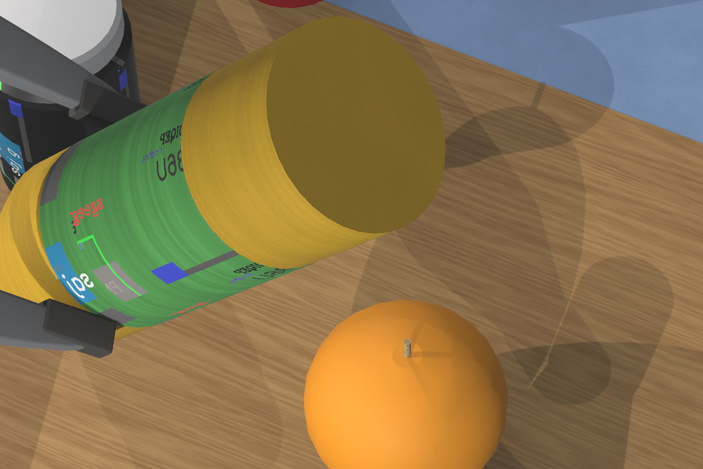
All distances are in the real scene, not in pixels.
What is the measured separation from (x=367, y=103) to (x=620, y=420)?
366mm

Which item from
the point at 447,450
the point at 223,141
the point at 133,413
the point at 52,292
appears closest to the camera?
the point at 223,141

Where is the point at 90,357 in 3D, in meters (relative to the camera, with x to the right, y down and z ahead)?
(-0.106, 0.050, 1.014)

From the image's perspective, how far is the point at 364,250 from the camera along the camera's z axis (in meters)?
1.041

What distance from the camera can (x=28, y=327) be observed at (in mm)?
716

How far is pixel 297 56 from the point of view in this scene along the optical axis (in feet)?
2.145

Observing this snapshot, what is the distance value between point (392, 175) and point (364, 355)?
0.276 metres

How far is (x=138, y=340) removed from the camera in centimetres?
101.8

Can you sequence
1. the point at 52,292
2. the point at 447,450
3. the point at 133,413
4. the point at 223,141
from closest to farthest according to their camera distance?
the point at 223,141 < the point at 52,292 < the point at 447,450 < the point at 133,413

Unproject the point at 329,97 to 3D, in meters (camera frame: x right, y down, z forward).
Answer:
(-0.006, -0.036, 0.657)

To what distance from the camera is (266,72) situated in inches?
25.54

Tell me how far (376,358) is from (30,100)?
173 millimetres

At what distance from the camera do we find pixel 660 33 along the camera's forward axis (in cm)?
110.1

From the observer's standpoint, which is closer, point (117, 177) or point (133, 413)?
point (117, 177)

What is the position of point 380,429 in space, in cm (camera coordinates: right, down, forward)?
(1.1, 7.3, 92.5)

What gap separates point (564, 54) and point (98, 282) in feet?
1.386

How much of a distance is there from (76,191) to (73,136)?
0.929 feet

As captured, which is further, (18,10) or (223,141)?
(18,10)

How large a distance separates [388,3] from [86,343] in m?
0.419

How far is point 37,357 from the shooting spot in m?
1.014

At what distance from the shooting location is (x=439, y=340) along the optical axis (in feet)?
3.071

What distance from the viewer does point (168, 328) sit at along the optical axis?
3.350ft

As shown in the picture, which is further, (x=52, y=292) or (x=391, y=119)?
(x=52, y=292)
